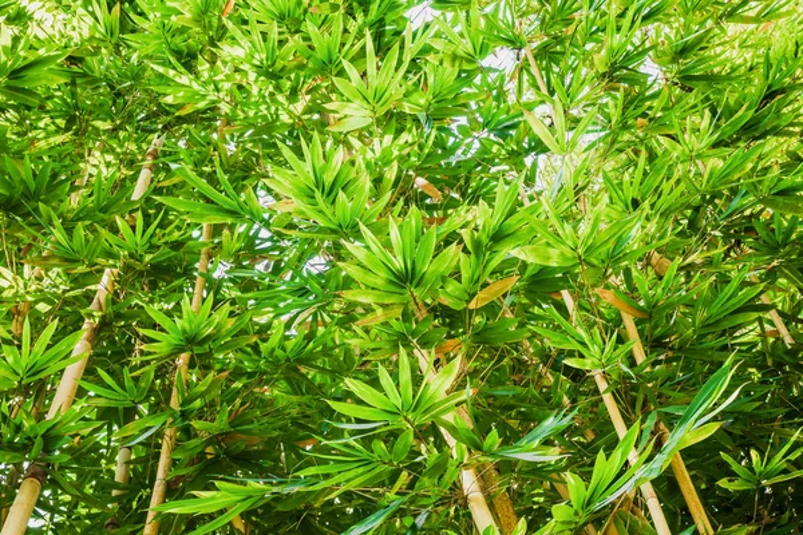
[request] Could a parallel gripper set to 0.4 ft close around the bamboo cane at pixel column 122, row 480? Write 1 for yes and 0 for no.
[reply] 1
[request] Does a 0.08 ft opening suffice to grasp the dry brown leaf at pixel column 493, row 292 across its width? Write 1 for yes and 0 for no.
[reply] 0
[request] Check the length of the bright green leaves at pixel column 403, row 397. Use feet.
[reply] 1.1
[request] Which is the more distant of the bamboo cane at pixel column 122, row 480 and the dry brown leaf at pixel column 493, row 292?
[reply] bamboo cane
